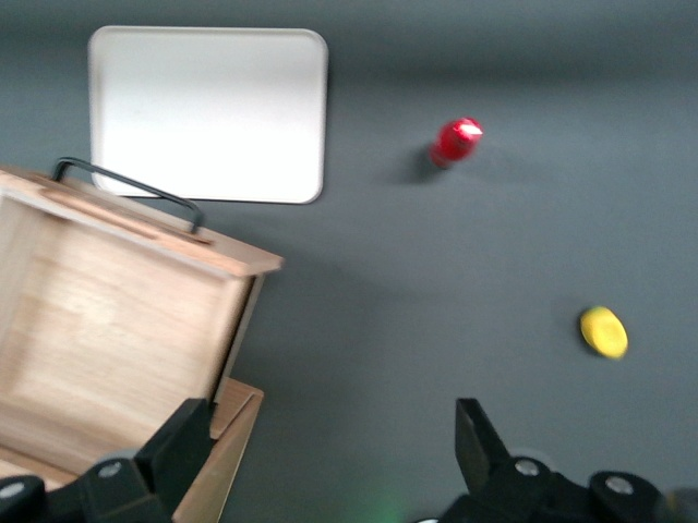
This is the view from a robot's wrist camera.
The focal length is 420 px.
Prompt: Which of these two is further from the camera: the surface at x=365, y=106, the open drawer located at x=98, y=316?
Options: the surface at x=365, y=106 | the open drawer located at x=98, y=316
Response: the surface at x=365, y=106

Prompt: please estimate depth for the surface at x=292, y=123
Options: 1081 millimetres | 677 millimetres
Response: 677 millimetres

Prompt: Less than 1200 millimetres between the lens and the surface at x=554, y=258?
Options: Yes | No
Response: Yes

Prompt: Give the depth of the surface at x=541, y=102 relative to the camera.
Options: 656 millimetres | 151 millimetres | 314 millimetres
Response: 656 millimetres

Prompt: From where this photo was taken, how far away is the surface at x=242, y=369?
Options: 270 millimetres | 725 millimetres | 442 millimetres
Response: 725 millimetres

